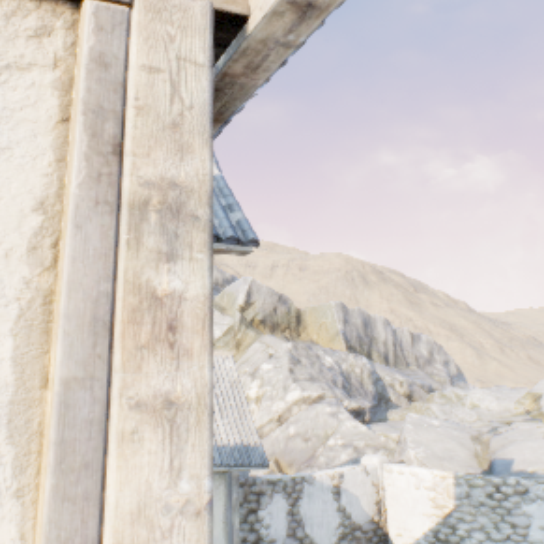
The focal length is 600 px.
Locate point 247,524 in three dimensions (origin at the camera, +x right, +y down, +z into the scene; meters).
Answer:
(-0.82, 6.59, 17.63)

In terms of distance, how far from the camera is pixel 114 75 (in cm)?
203

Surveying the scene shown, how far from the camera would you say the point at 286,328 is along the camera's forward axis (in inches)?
1720

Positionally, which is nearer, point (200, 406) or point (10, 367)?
point (10, 367)

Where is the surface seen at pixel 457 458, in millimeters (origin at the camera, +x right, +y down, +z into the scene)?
(6142, 6118, 22936)

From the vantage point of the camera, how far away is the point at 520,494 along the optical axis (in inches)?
774

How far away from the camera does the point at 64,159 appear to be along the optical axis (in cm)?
194

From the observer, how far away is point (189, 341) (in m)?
2.05

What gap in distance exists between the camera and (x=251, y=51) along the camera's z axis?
2585mm

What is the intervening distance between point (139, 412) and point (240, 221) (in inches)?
207

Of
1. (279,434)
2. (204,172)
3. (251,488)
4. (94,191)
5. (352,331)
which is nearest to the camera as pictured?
(94,191)

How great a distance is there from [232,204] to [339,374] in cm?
2837

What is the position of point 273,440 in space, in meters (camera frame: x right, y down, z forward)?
(-0.16, 7.32, 29.11)

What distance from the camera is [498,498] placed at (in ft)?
65.3

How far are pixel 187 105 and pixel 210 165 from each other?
0.25 m

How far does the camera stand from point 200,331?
2.07 m

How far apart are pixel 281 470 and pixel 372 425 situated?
6751 mm

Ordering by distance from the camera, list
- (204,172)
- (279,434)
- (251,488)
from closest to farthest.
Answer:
(204,172)
(251,488)
(279,434)

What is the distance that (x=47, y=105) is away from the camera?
1939mm

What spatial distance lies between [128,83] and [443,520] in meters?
20.8

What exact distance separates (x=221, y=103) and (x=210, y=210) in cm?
117

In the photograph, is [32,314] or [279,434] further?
[279,434]

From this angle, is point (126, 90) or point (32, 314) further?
point (126, 90)
